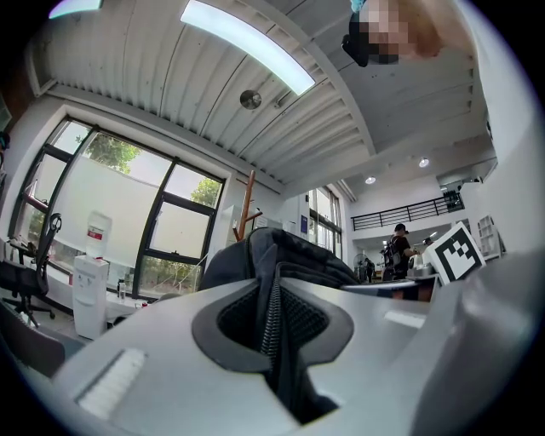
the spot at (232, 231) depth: 4.9 feet
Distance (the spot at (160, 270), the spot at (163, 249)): 1.1 feet
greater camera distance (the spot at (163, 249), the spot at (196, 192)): the spot at (196, 192)
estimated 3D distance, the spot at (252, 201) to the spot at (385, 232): 24.2 feet
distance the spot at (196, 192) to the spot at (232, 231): 3.7 feet
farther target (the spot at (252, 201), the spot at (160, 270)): the spot at (252, 201)
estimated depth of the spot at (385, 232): 18.4 feet
